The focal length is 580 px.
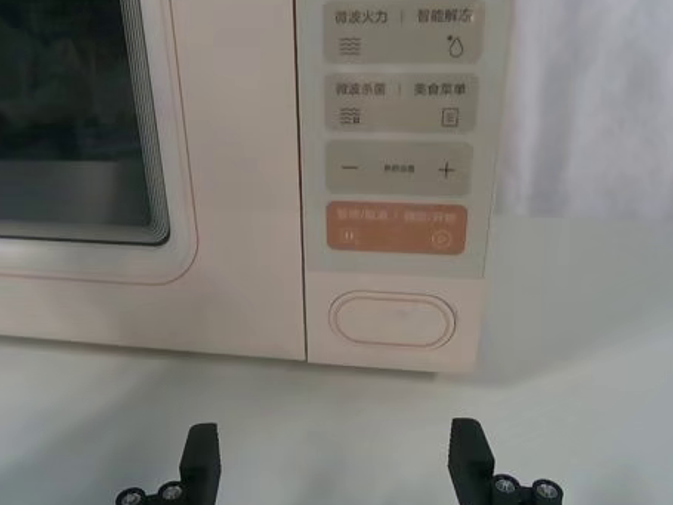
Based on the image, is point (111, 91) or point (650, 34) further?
point (650, 34)

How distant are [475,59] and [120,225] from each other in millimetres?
174

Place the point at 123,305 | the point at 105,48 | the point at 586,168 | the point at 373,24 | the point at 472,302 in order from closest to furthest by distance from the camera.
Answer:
the point at 373,24 → the point at 105,48 → the point at 472,302 → the point at 123,305 → the point at 586,168

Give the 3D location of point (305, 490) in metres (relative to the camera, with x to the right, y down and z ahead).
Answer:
(-0.013, 0.096, 0.235)

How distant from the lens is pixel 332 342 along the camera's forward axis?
279 millimetres

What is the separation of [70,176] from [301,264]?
0.12 metres

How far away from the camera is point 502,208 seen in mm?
563

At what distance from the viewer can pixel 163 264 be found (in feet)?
0.90

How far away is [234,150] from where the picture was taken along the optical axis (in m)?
0.24

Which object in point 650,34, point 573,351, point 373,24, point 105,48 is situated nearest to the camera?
point 373,24

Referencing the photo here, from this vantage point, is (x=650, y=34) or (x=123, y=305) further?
(x=650, y=34)

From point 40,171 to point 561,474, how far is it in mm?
267

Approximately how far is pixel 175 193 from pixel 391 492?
15.6cm

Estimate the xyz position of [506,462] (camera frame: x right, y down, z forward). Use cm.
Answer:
(7.2, 8.9, 25.1)

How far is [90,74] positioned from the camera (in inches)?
9.53

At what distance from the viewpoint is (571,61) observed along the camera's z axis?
0.51 metres

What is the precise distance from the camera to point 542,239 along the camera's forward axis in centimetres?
44.6

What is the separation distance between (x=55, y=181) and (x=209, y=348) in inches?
4.31

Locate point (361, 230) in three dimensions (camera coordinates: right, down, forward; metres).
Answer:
(0.011, -0.010, 0.251)

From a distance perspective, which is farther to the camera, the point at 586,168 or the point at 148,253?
the point at 586,168

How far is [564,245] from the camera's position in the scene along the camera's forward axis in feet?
1.44

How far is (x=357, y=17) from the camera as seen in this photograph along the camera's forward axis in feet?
0.70

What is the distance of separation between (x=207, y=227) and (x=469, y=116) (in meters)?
0.12
